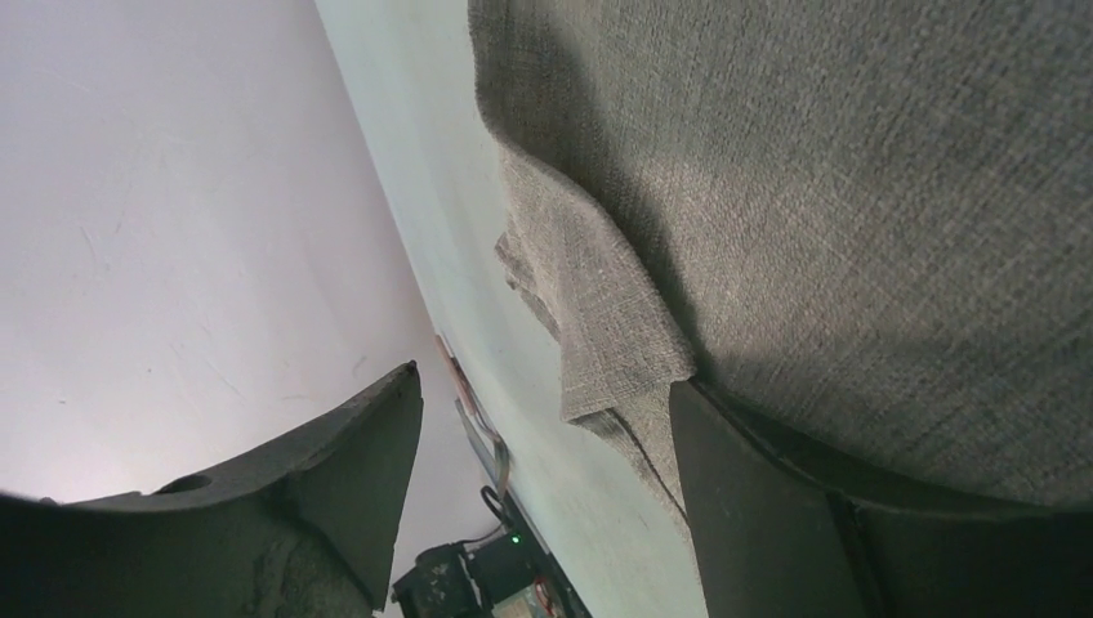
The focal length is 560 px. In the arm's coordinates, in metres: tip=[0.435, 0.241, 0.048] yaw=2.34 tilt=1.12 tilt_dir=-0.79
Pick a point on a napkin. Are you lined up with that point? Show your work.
Napkin: pixel (606, 322)
Going straight down, the gripper lands at: (615, 343)
Offset right in the image ≈ -0.006 m
Offset up in the image ≈ 0.002 m
Image right, in the arm's axes = (cos(yaw), sin(yaw)) = (cos(2.34), sin(2.34)) = (-0.696, 0.718)
Image up, in the arm's axes = (-sin(yaw), cos(yaw)) = (-0.718, -0.696)
Move = offset right · image right + offset up · image up = -0.006 · (-0.696, 0.718) + 0.002 · (-0.718, -0.696) = (0.003, -0.006) m
New position = tip + move = (0.435, 0.241) + (0.003, -0.006) = (0.438, 0.235) m
Distance to move = √(0.003² + (-0.006)²) = 0.007 m
Lined up (within 0.02 m)? 0.007 < 0.02, so yes
